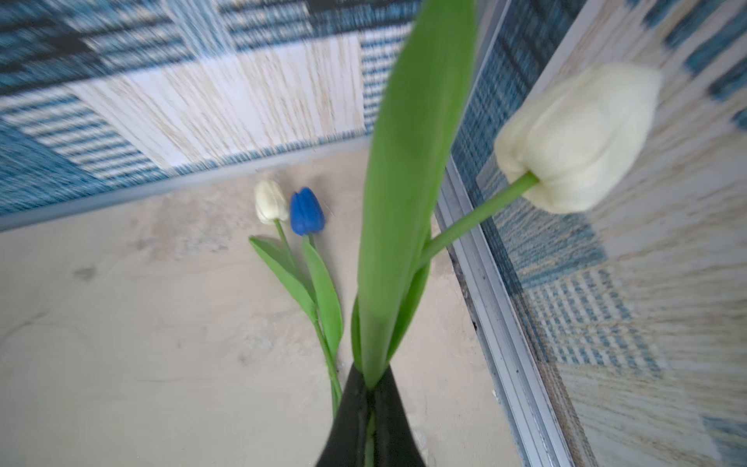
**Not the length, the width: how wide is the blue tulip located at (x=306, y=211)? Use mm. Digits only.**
31

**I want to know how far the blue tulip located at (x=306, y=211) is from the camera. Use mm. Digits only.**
255

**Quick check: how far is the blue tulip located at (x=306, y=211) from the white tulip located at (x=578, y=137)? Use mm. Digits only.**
217

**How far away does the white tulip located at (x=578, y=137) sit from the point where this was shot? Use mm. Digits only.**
75

